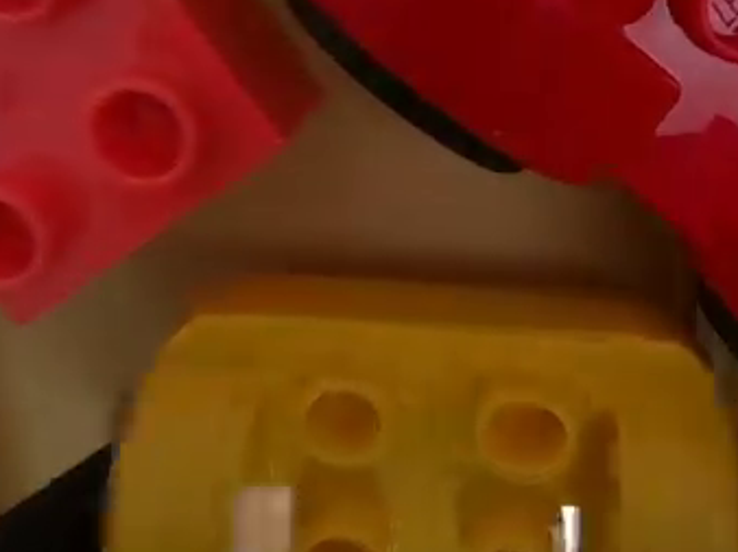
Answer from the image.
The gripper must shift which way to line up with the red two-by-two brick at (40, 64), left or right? The answer is left.
